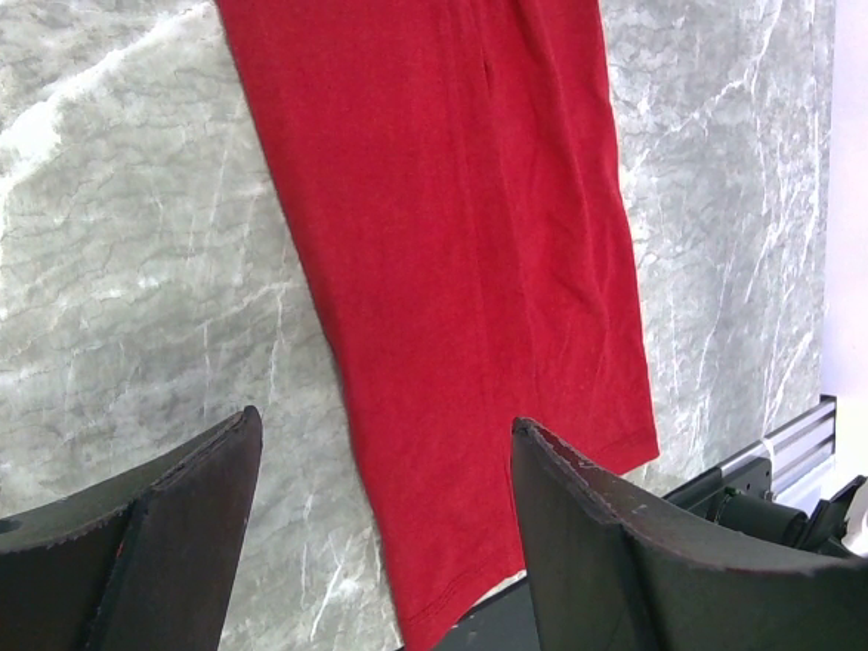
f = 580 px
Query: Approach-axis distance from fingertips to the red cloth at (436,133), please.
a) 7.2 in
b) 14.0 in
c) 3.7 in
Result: a
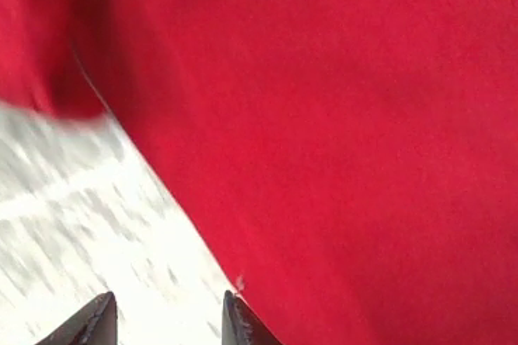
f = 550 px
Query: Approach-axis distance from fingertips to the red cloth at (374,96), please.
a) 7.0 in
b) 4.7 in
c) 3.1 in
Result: c
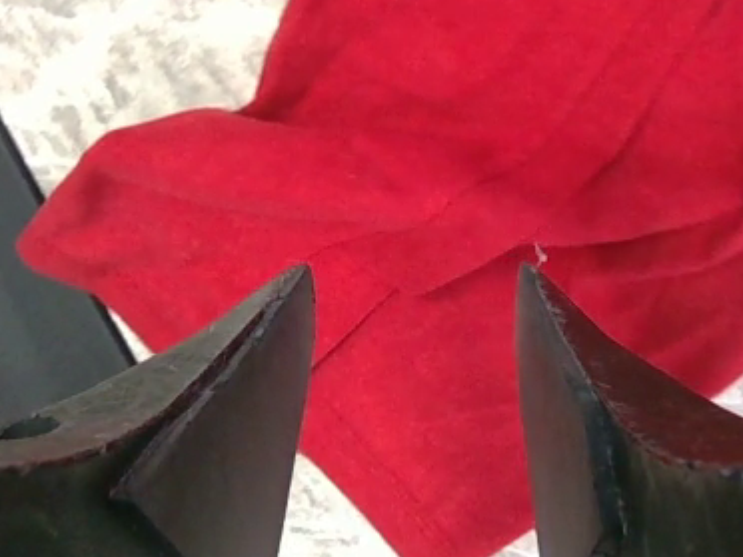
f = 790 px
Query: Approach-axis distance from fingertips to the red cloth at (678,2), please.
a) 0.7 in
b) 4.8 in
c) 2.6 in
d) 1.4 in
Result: b
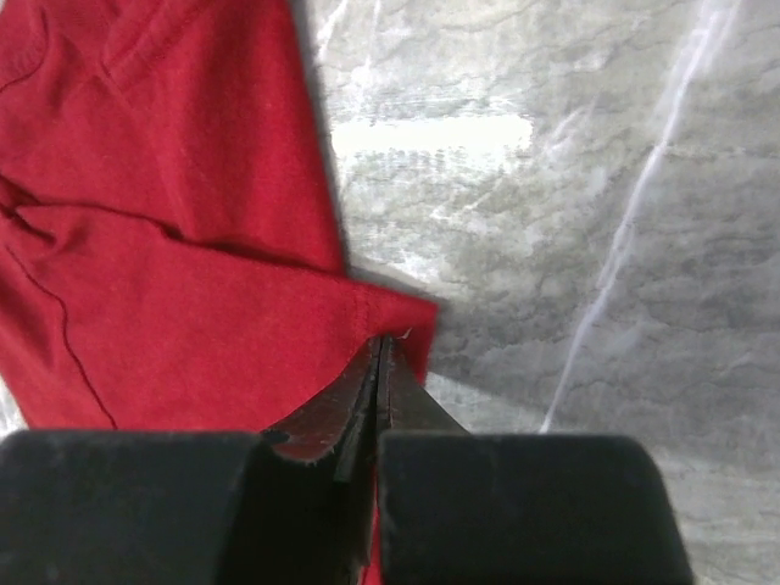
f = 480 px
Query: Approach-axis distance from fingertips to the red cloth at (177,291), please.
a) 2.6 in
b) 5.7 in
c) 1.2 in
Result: c
